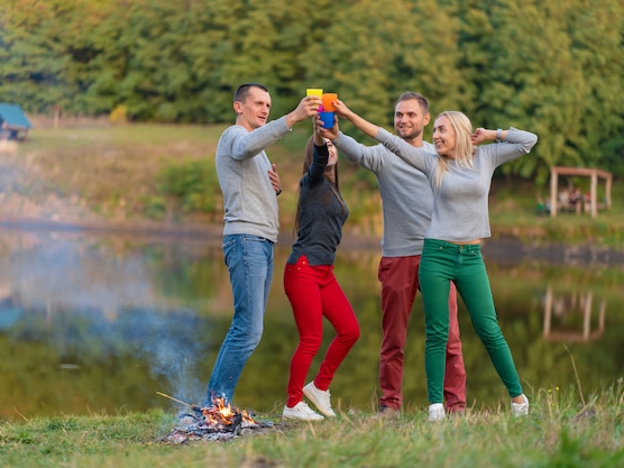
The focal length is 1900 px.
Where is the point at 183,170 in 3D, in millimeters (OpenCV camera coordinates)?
(-3677, -1831, 54264)

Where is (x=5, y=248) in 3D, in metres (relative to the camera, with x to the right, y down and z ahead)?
(-6.73, 0.32, 41.59)

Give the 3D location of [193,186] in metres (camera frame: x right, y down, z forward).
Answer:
(-3.30, -1.31, 52.80)

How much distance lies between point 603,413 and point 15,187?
164ft

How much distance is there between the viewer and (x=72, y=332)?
22.0 meters

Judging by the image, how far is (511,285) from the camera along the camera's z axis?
1296 inches

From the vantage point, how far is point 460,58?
172 feet

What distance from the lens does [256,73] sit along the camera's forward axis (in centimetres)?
6342

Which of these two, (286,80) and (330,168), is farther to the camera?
(286,80)

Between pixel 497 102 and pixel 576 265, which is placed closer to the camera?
pixel 576 265

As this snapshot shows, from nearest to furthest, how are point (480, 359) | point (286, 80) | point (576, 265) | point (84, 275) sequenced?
1. point (480, 359)
2. point (84, 275)
3. point (576, 265)
4. point (286, 80)

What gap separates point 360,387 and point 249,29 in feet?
158

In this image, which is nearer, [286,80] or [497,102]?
[497,102]

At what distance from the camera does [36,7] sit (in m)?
75.0

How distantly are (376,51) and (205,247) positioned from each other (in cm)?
841

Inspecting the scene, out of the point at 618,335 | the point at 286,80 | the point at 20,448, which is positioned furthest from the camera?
the point at 286,80

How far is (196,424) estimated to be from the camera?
9089mm

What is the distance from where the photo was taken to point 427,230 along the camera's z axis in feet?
31.4

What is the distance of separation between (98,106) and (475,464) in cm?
6397

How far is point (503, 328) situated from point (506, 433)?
57.4 ft

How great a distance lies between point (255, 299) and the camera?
931 centimetres

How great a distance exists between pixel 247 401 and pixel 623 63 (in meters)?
38.4

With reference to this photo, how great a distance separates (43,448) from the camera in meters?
8.99
